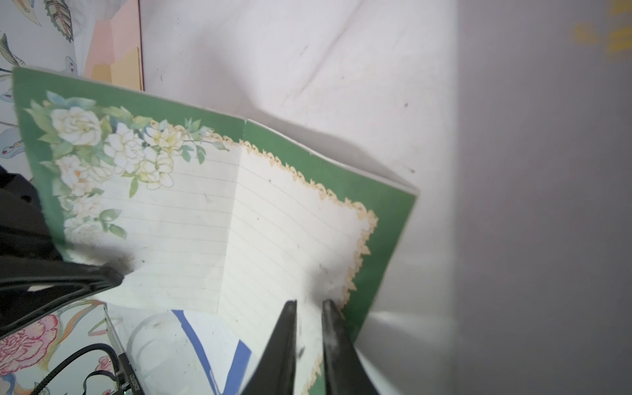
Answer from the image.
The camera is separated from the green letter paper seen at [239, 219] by 12.5 centimetres.
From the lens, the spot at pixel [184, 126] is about 10.5 centimetres away.
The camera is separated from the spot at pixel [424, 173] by 6.8 centimetres.
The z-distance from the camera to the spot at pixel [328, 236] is 9.1 centimetres.
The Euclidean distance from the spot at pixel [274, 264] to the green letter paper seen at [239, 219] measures 3.2 centimetres.
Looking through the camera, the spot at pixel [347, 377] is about 6.0 centimetres away.
